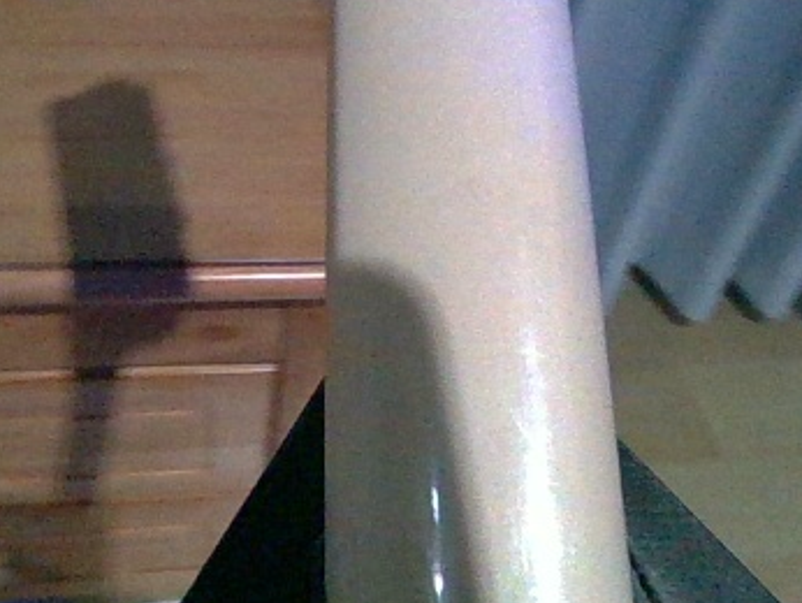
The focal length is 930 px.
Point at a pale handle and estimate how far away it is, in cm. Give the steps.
Location: (455, 96)
Edges: (332, 195), (587, 179)
Span in pixels = √((587 − 332)² + (195 − 179)²) = 256 px
Physical span ≈ 2.3 cm
Depth = focal length × physical span / span in pixels = 930 × 2.3 / 256 = 8.4 cm
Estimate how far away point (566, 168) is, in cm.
8.1
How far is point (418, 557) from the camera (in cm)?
6.7
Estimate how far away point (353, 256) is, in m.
0.08
